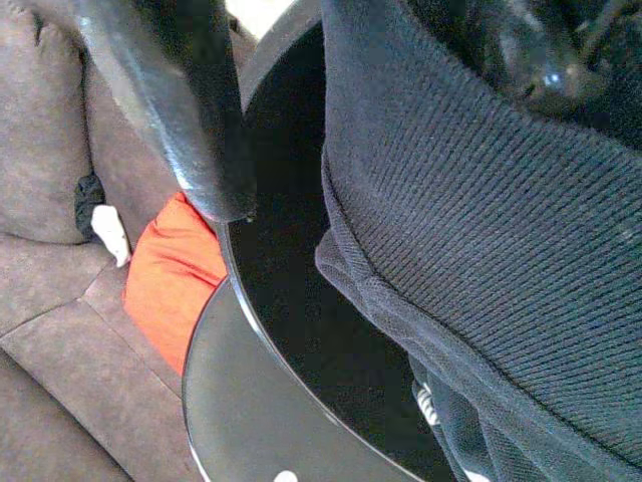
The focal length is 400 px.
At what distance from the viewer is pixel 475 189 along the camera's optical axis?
6.5 centimetres

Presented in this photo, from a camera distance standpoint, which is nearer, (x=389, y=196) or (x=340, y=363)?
(x=389, y=196)

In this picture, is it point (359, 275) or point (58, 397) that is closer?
point (359, 275)

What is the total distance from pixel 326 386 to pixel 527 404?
192mm

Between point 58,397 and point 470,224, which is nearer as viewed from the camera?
point 470,224

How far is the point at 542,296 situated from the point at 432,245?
2.0 cm

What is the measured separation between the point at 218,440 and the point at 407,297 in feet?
0.920

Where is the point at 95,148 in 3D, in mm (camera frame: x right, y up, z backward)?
(-418, 181, -741)

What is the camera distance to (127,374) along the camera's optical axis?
2.806 feet

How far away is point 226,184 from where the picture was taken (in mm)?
79

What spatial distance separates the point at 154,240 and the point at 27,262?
1.595ft

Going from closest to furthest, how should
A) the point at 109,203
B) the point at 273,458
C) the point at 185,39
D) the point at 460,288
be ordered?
1. the point at 185,39
2. the point at 460,288
3. the point at 273,458
4. the point at 109,203

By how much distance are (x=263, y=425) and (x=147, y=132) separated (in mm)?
291

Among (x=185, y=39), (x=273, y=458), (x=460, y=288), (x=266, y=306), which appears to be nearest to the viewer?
(x=185, y=39)

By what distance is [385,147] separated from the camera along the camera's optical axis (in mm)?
74

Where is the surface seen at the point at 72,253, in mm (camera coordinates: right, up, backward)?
(-579, -16, -931)

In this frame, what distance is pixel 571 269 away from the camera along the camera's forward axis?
6.4 centimetres

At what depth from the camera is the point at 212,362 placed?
12.77 inches

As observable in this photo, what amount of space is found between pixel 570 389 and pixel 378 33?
0.231 ft

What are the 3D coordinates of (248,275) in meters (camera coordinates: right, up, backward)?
(-0.044, -0.017, -0.240)

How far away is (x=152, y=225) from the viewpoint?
665mm

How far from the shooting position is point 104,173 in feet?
2.527

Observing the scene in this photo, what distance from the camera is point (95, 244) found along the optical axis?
3.065ft
